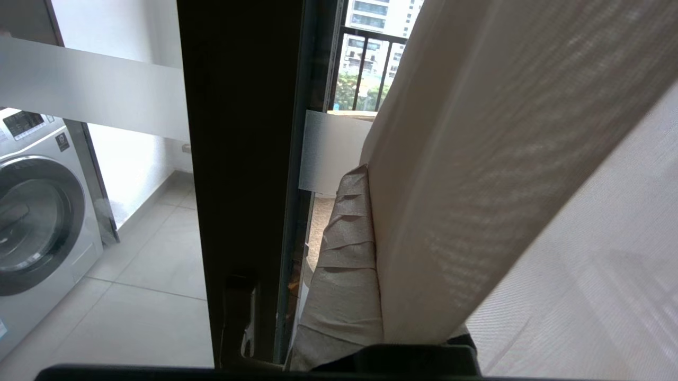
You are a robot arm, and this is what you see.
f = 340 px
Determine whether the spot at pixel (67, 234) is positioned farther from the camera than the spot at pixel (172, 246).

no

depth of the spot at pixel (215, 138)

approx. 28 centimeters

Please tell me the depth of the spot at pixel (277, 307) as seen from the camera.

approx. 38 centimeters

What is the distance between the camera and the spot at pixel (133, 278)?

approx. 155 centimeters

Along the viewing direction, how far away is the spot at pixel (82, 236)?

approx. 142 centimeters

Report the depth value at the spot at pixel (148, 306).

approx. 146 centimeters

